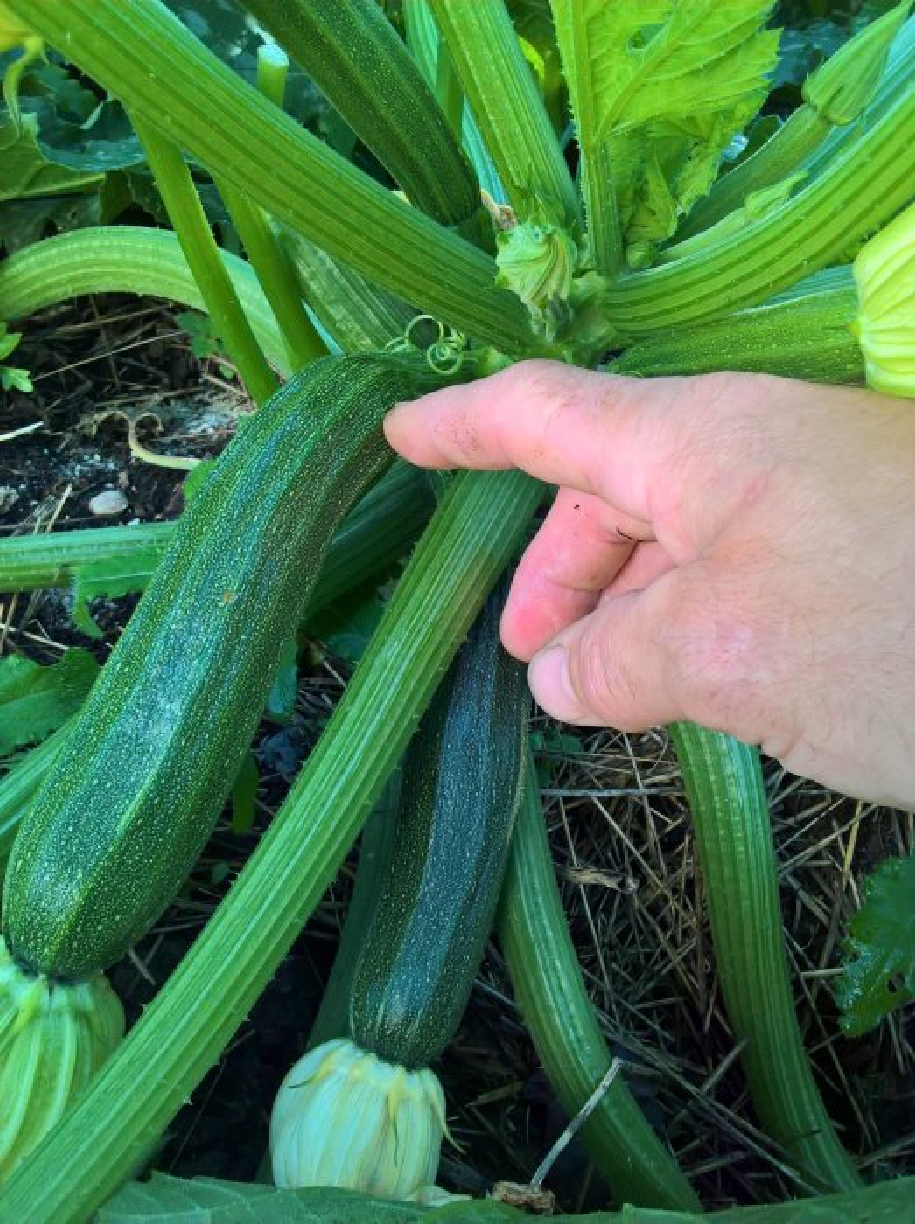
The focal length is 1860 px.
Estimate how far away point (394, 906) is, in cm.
59.7
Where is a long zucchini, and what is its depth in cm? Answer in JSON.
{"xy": [413, 943], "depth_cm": 58.5}
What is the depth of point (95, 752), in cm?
54.6
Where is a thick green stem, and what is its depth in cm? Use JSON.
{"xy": [754, 950], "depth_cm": 63.5}
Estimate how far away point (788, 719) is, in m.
0.47
